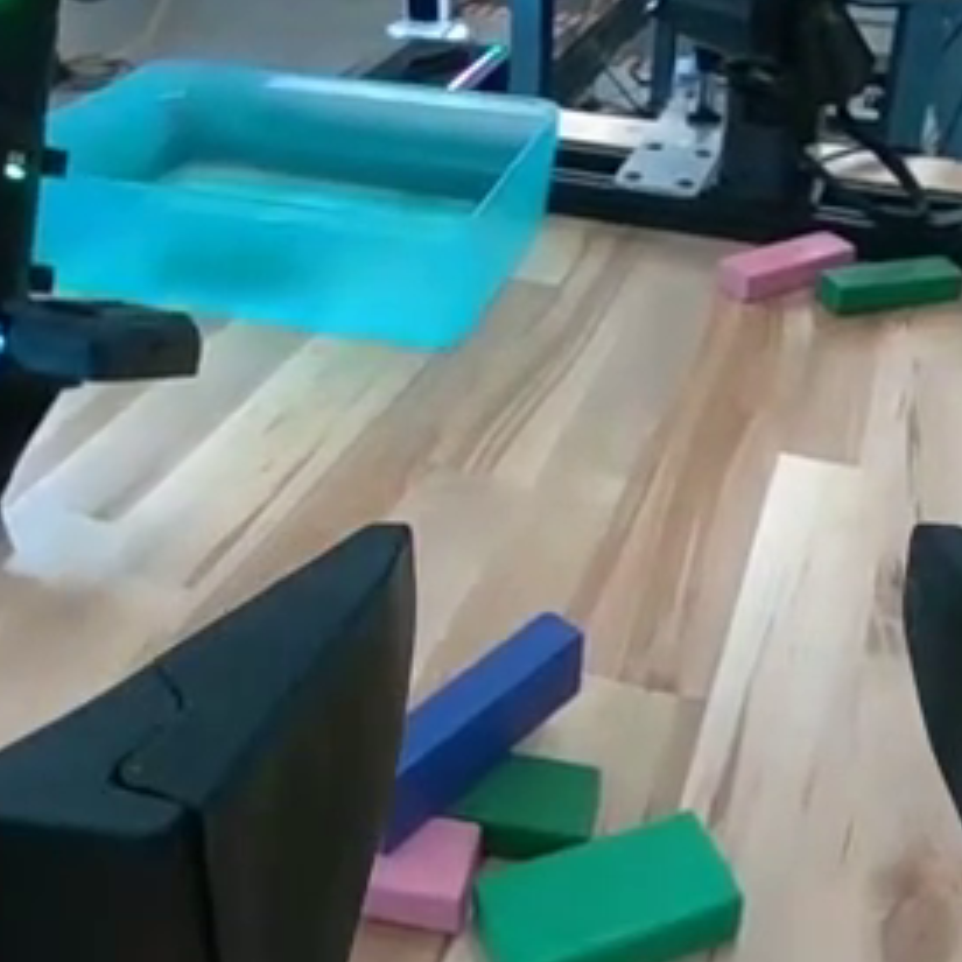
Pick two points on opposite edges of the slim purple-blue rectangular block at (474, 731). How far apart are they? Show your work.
Real size ≈ 2.6 cm
Edge pixels: (438, 691), (502, 761)
Size in pixels = sqrt((502 - 438)^2 + (761 - 691)^2) = 95 px
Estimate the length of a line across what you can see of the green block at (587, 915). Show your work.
Real size ≈ 6.1 cm
Edge pixels: (487, 947), (728, 872)
Size in pixels = sqrt((728 - 487)^2 + (947 - 872)^2) = 252 px
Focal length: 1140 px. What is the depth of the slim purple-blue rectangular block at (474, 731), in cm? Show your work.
Distance = focal length * real size / size in pixels = 1140 * 2.6 / 95 = 31.2 cm
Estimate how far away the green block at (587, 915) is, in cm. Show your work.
Distance = focal length * real size / size in pixels = 1140 * 6.1 / 252 = 27.6 cm
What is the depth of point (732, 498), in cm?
43.8
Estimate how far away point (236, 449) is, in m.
0.456
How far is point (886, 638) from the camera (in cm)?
37.3
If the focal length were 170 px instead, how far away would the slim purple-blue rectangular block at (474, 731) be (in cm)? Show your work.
Distance = focal length * real size / size in pixels = 170 * 2.6 / 95 = 4.7 cm
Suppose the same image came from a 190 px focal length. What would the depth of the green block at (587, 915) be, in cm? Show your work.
Distance = focal length * real size / size in pixels = 190 * 6.1 / 252 = 4.6 cm
